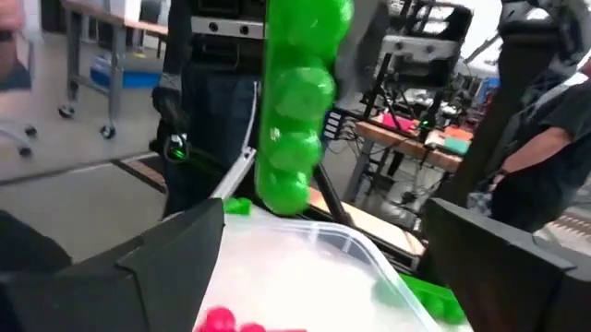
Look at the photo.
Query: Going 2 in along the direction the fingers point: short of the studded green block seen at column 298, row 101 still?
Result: no
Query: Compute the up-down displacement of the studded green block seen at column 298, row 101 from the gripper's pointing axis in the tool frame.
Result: up by 1.5 in
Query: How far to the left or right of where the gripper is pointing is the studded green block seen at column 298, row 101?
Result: left by 0.3 in
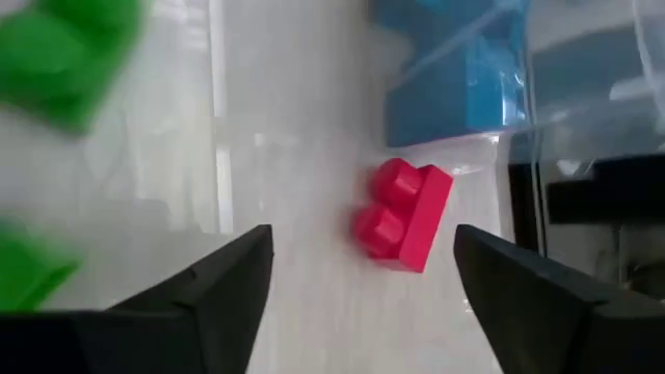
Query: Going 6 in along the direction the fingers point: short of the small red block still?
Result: no
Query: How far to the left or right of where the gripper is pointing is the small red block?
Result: right by 1.2 in
